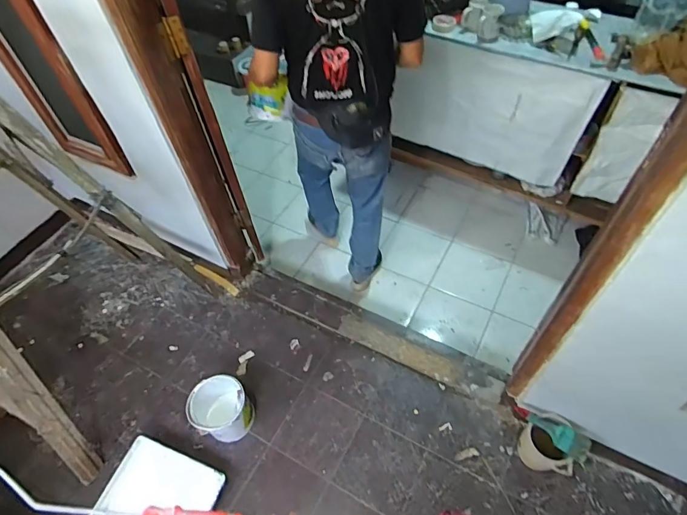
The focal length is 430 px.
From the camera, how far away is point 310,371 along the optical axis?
5.570 ft

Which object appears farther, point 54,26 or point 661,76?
point 661,76

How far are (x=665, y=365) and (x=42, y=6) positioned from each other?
6.100ft

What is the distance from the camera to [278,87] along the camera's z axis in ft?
5.178

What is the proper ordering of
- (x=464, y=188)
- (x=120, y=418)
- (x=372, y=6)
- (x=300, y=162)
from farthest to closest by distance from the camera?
(x=464, y=188) → (x=300, y=162) → (x=120, y=418) → (x=372, y=6)

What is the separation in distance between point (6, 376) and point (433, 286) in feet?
5.270

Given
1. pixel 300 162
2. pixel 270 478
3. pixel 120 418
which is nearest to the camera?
pixel 270 478

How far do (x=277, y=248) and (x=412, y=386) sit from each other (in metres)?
0.996

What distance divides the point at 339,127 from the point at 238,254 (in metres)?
0.811

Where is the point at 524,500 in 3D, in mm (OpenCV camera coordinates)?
(584, 781, 1374)

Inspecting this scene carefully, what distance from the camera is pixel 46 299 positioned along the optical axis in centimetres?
210.0

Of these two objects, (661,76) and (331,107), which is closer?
(331,107)

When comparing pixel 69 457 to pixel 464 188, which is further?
pixel 464 188

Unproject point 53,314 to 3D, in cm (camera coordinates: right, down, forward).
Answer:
(-139.0, 27.2, 204.8)

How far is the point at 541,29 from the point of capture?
62.25 inches

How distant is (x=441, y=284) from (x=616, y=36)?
46.64 inches

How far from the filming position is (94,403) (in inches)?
66.53

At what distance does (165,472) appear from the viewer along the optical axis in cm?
141.3

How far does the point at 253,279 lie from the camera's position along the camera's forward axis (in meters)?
1.935

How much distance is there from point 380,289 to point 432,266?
286 mm

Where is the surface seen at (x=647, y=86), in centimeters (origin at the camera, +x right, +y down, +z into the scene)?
(105.0, -59.0, 147.3)

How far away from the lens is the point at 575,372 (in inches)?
47.91

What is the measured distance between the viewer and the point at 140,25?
1083 millimetres
